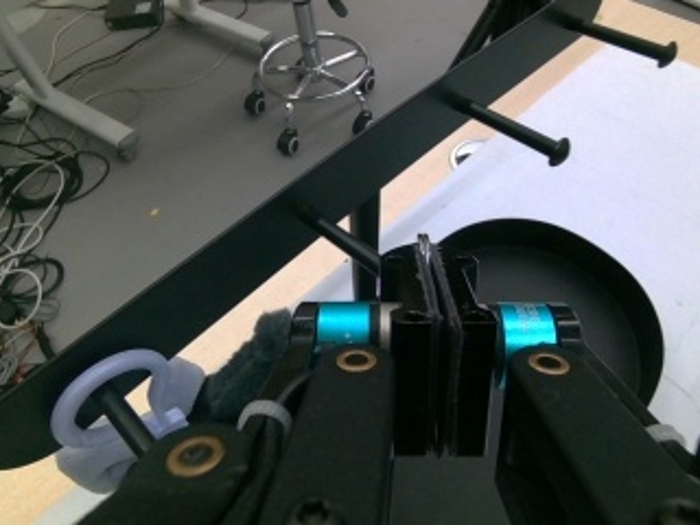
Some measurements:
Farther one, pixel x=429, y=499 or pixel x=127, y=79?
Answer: I think pixel x=127, y=79.
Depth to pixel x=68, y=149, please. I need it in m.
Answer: It's about 1.42 m away.
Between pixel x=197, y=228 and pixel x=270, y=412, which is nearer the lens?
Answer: That's pixel x=270, y=412.
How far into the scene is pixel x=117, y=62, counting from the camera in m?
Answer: It's about 1.68 m away.
